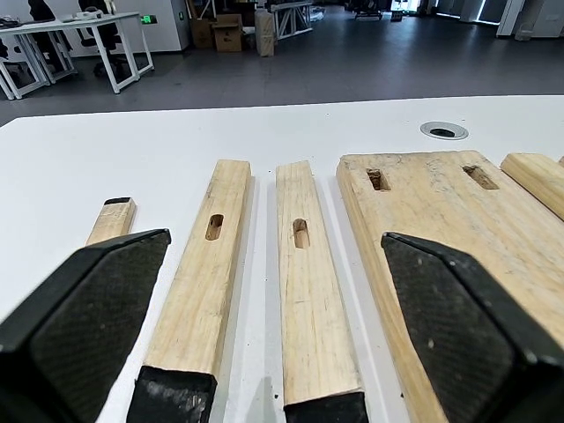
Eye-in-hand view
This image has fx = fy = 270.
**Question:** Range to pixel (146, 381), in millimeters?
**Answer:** 119mm

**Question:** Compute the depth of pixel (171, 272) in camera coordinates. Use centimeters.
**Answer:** 19.7cm

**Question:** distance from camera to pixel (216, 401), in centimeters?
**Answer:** 13.5cm

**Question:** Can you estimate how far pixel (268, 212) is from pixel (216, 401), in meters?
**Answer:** 0.152m

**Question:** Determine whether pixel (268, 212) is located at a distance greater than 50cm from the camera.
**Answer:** No

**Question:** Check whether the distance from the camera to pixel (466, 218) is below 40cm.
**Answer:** Yes

